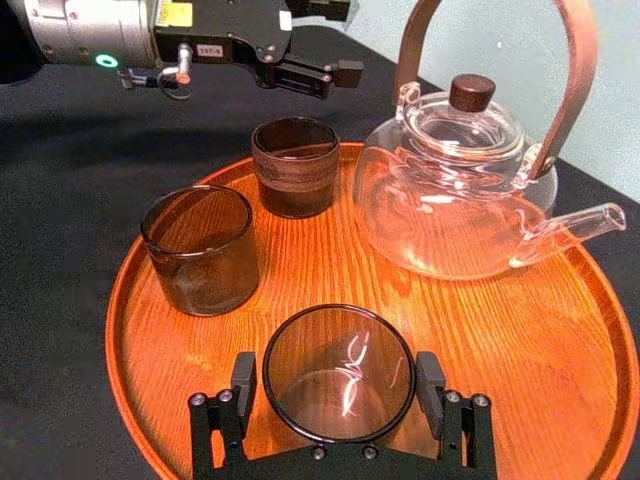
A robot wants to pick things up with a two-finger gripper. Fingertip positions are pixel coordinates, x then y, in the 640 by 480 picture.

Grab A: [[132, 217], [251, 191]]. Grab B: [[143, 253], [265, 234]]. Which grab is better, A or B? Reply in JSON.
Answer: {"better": "B", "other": "misses"}

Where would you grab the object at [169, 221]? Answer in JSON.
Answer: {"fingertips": [[136, 269], [271, 235]]}

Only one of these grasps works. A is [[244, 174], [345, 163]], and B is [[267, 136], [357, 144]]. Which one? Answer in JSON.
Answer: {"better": "A", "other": "slips"}

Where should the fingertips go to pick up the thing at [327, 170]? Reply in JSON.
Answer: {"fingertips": [[243, 170], [349, 167]]}

